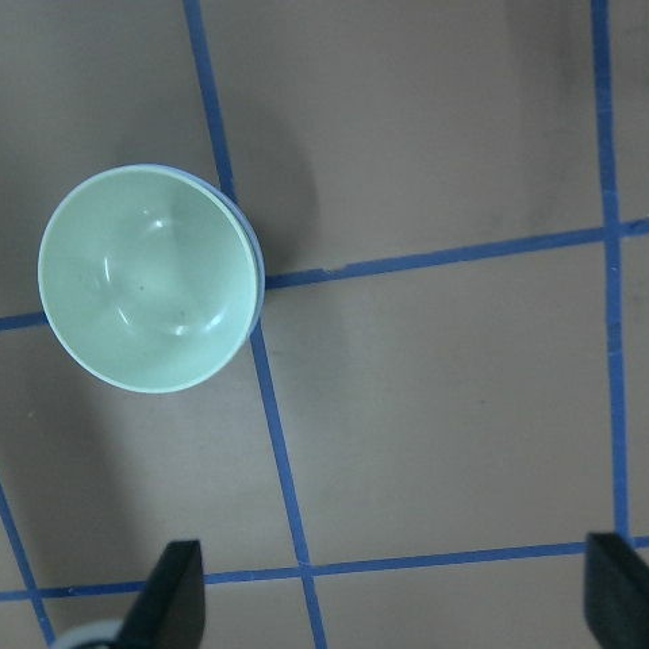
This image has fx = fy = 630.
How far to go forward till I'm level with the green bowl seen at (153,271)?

The green bowl seen at (153,271) is 284 mm ahead.

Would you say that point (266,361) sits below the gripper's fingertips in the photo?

No.

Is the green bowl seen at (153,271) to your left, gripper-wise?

Yes

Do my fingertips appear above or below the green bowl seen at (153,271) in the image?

In the image, the fingertips are below the green bowl seen at (153,271).

